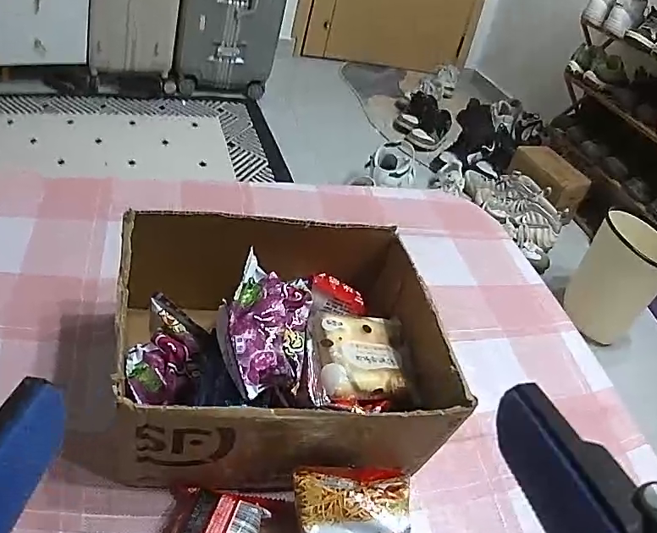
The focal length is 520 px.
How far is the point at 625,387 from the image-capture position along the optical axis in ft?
3.78

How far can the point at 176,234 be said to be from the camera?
1.154 ft

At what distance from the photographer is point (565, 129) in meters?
1.70

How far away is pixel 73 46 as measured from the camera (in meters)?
1.45

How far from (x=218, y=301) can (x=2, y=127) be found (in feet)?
4.30

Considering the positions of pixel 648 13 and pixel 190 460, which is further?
pixel 648 13

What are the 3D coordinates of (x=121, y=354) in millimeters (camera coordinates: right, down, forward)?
(-104, 46, 250)

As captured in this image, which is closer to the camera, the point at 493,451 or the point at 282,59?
the point at 493,451

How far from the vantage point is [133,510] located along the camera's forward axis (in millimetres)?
283

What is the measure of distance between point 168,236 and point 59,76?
1.55 meters

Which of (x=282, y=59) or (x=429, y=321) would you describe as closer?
(x=429, y=321)

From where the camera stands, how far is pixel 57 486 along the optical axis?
0.28 metres

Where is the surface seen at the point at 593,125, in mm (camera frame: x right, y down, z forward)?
(971, -489, 1671)

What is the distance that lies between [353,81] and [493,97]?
0.68 metres

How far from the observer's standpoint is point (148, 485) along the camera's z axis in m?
0.29

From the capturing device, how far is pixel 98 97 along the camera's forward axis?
153.5cm

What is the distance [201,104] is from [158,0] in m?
0.38
